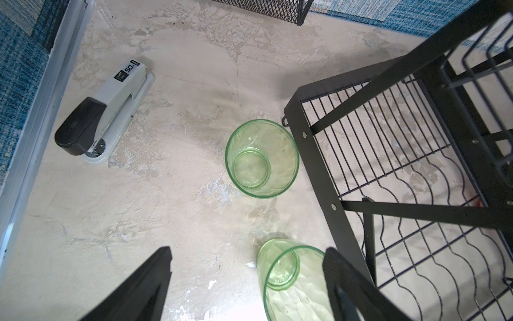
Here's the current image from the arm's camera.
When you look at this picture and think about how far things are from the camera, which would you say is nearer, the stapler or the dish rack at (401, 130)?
The stapler.
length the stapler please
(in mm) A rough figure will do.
145 mm.
